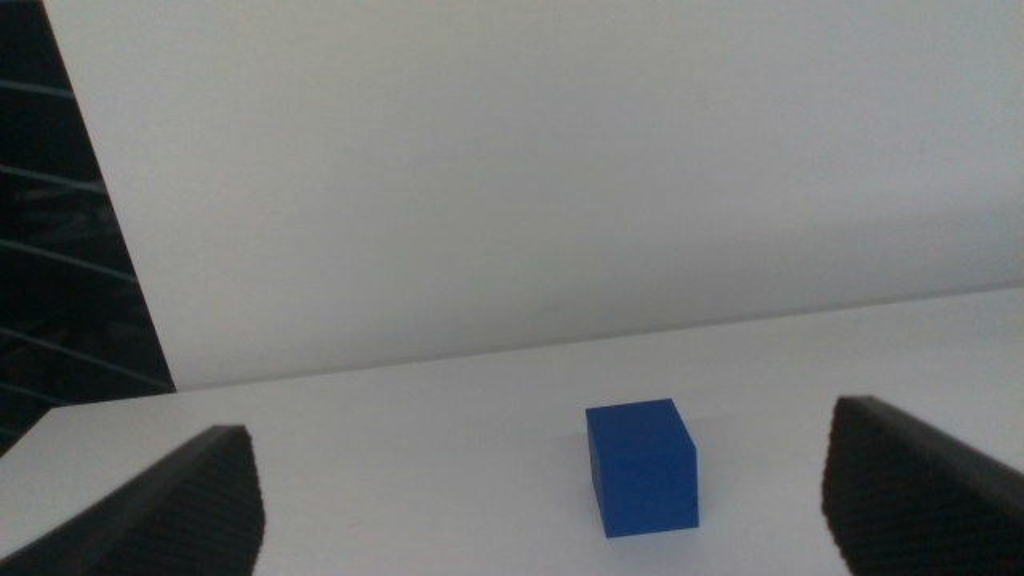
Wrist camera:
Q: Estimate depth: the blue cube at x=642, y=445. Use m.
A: 0.375 m.
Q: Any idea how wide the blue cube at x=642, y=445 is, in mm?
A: 52 mm.
